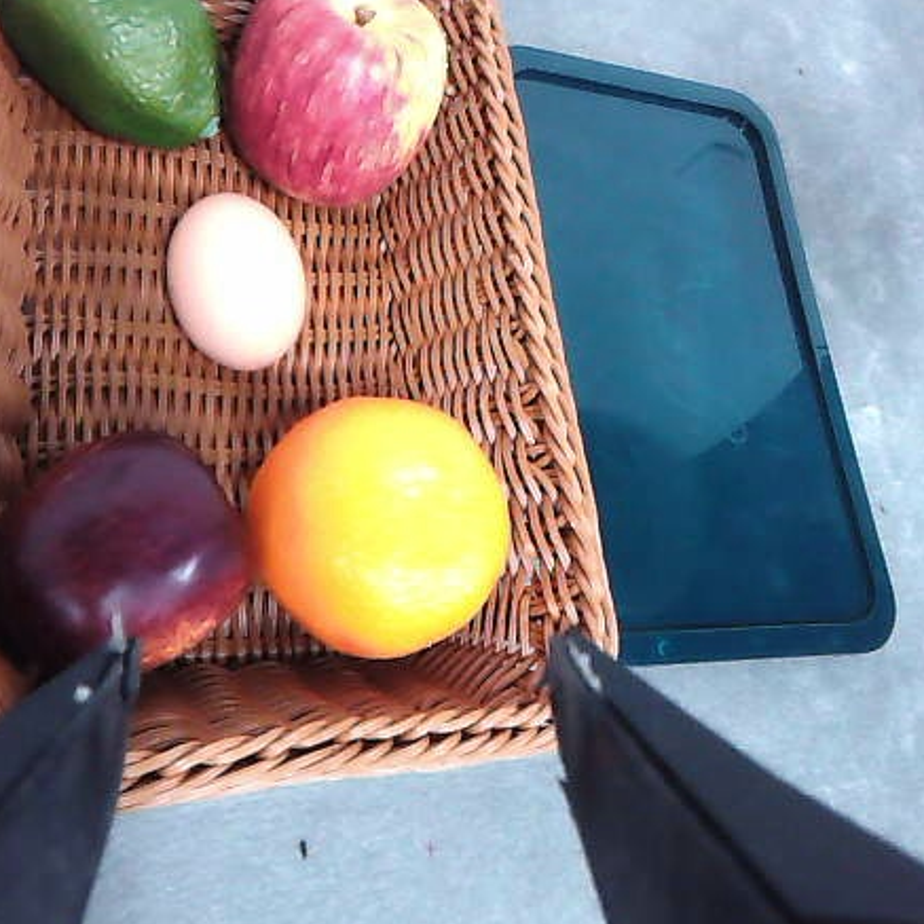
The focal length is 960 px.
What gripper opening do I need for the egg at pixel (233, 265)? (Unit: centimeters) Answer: 4.3cm.
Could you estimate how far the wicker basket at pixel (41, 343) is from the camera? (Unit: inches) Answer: 12.0in.
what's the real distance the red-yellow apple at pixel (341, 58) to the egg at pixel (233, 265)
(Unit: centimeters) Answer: 7.2cm.
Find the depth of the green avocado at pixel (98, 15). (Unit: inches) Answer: 11.5in.
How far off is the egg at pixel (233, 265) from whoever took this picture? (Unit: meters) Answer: 0.296m.
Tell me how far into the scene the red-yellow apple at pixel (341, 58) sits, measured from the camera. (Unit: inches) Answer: 11.7in.
